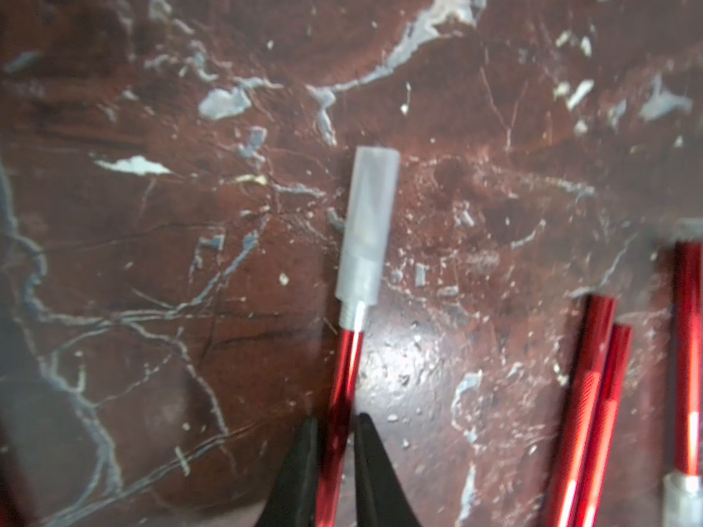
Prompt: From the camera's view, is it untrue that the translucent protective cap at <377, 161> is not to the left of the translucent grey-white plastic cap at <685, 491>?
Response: Yes.

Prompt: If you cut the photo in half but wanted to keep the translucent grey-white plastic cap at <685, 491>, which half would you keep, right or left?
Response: Right.

